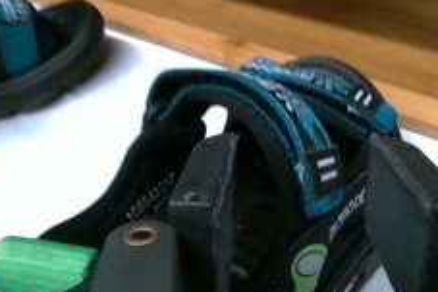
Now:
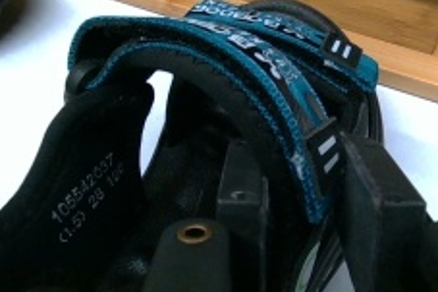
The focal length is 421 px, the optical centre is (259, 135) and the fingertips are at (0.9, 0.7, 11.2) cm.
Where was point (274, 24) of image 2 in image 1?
[309, 77]
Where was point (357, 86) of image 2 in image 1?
[375, 128]
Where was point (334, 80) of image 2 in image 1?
[355, 122]
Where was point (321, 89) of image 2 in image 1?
[344, 129]
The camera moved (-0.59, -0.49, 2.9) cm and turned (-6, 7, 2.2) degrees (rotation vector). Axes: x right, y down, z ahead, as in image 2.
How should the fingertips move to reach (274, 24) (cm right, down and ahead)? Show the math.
Match in image 1: (309, 77)
Lens distortion: small
With the camera's turn undone = (309, 77) rotated by (6, -7, -2.2) degrees = (255, 31)
Parallax in x = 255 - 274 = -19 px
Pixels from centre = 255 - 259 = -4 px
Depth = (focal length * move right - pixels from centre * move ahead) / parallax = (421 * (-0.59) - (-4) * 2.9) / (-19) = (-248.39 - (-11.6)) / (-19) = -236.79 / (-19) = 12.5 cm
Right of the camera = (x - centre x) * depth / focal length = (274 - 259) * 12.5 / 421 = 0.4 cm
Down from the camera = (y - centre y) * depth / focal length = (24 - 135) * 12.5 / 421 = -3.3 cm
Offset = (right, down, depth) - fingertips = (0.4, -3.3, 12.5) - (0.9, 0.7, 11.2) = (-0.5, -4.0, 1.3) cm
Between the fingers? no
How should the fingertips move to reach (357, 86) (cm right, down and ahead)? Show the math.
Match in image 1: (375, 128)
Lens distortion: small
With the camera's turn undone = (375, 128) rotated by (6, -7, -2.2) degrees = (321, 81)
Parallax in x = 321 - 357 = -36 px
Pixels from centre = 321 - 259 = 62 px
Depth = (focal length * move right - pixels from centre * move ahead) / parallax = (421 * (-0.59) - 62 * 2.9) / (-36) = (-248.39 - 179.8) / (-36) = -428.19 / (-36) = 11.9 cm
Right of the camera = (x - centre x) * depth / focal length = (357 - 259) * 11.9 / 421 = 2.8 cm
Down from the camera = (y - centre y) * depth / focal length = (86 - 135) * 11.9 / 421 = -1.4 cm
Offset = (right, down, depth) - fingertips = (2.8, -1.4, 11.9) - (0.9, 0.7, 11.2) = (1.9, -2.1, 0.7) cm
Between the fingers? maybe
